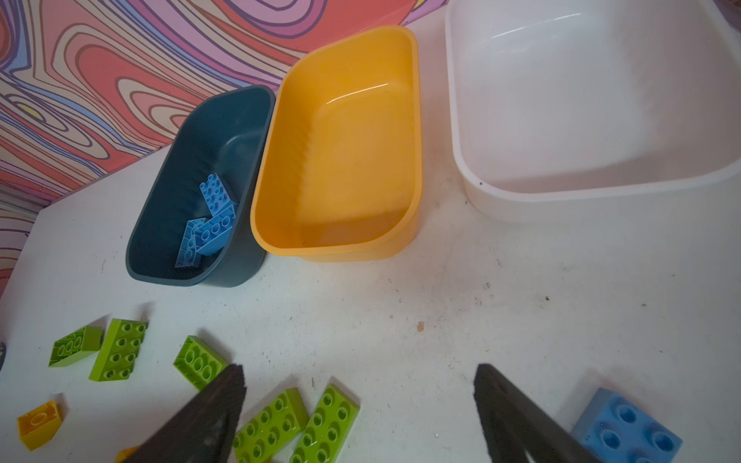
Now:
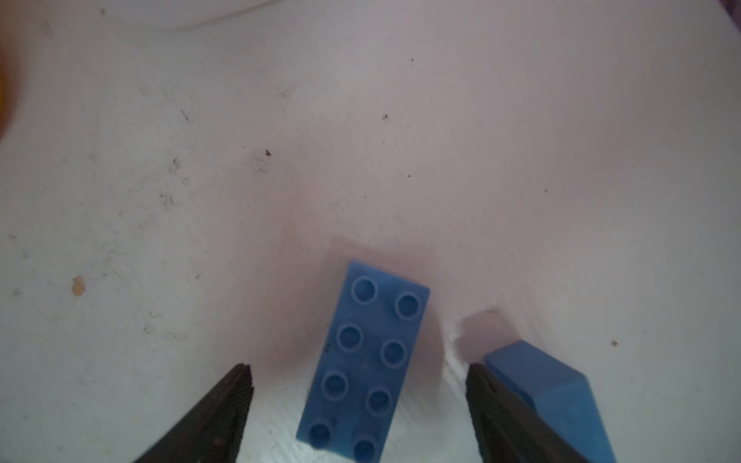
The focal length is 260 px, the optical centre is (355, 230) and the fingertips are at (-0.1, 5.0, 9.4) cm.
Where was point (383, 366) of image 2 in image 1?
out of view
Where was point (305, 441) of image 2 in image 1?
out of view
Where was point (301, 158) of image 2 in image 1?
[571, 309]
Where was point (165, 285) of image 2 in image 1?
[466, 347]
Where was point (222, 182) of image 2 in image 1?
[513, 304]
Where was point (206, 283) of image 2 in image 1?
[491, 356]
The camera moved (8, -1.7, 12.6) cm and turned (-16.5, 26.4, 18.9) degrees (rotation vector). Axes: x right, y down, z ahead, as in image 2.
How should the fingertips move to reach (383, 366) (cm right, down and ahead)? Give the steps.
Match in image 1: out of view, so can't triangulate
Depth ≈ 9.5 cm
Right of the camera ≈ 1.0 cm
Down from the camera ≈ 4.7 cm
From the fingertips = (right, down, depth) - fingertips = (1.0, 4.7, 9.5) - (-0.1, 5.0, 9.4) = (1.1, -0.3, 0.1) cm
Between the fingers? yes
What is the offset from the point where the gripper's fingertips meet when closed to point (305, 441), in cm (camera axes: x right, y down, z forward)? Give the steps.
Match in image 1: out of view, so can't triangulate
Depth ≈ 9.4 cm
Right of the camera ≈ -1.8 cm
Down from the camera ≈ 7.2 cm
From the fingertips = (right, down, depth) - fingertips = (-1.8, 7.2, 9.4) - (-0.1, 5.0, 9.4) = (-1.7, 2.2, 0.0) cm
Between the fingers? no
